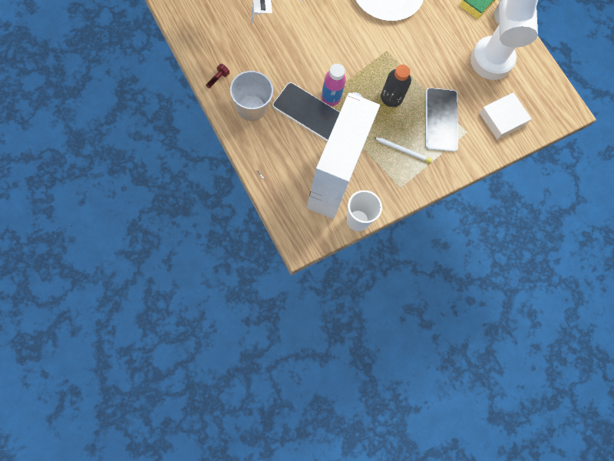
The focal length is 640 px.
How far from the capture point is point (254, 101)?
137.5cm

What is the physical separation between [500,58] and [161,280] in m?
1.304

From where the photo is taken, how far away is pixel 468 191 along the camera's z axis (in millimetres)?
2340

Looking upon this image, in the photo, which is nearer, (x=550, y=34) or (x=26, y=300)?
(x=26, y=300)

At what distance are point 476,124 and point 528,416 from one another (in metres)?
1.166

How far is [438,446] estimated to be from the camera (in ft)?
6.777

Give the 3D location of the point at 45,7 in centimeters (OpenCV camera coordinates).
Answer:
(-99.1, -84.6, 241.9)

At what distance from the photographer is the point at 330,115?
4.507 ft

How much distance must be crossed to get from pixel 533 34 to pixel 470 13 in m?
0.242

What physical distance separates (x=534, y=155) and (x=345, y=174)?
5.003ft

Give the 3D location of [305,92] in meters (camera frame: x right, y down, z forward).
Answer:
(-0.004, -0.299, 1.385)

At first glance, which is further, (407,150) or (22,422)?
(22,422)

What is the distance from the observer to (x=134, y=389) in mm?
2039

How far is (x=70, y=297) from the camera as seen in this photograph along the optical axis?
2.108 m

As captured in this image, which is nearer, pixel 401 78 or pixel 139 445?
pixel 401 78

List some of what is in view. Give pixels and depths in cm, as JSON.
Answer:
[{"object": "pen", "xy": [404, 150], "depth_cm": 136.3}, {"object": "cup", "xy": [363, 210], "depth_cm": 131.2}, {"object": "phone", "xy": [306, 111], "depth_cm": 137.2}]

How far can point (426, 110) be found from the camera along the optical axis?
4.588ft

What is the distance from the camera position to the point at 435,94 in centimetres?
141.1
